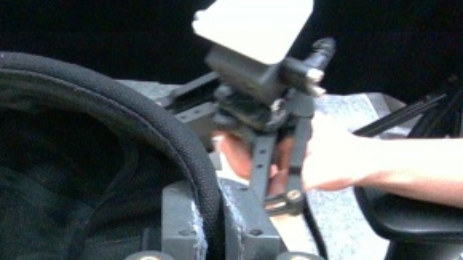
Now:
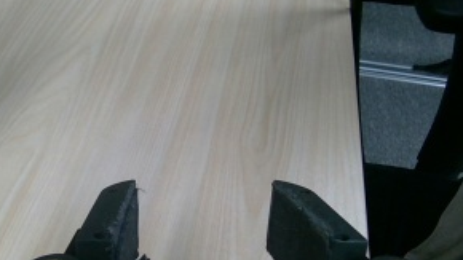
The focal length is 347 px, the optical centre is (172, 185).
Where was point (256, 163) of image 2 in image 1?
out of view
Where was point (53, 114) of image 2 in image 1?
out of view
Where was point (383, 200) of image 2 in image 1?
out of view
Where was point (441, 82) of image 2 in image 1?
hidden
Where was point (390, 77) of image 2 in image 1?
hidden
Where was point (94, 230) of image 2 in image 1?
on the gripper
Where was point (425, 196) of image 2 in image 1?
out of view
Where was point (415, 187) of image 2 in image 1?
out of view
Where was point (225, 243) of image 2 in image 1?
out of view
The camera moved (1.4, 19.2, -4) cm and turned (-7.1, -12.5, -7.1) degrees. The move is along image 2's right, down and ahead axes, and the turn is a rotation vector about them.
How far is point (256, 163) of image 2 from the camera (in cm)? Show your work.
Same point in image 1: out of view, so can't triangulate
Estimated depth: about 24.0 cm
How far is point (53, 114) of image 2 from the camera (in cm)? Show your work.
Same point in image 1: out of view, so can't triangulate
Estimated depth: about 27.1 cm
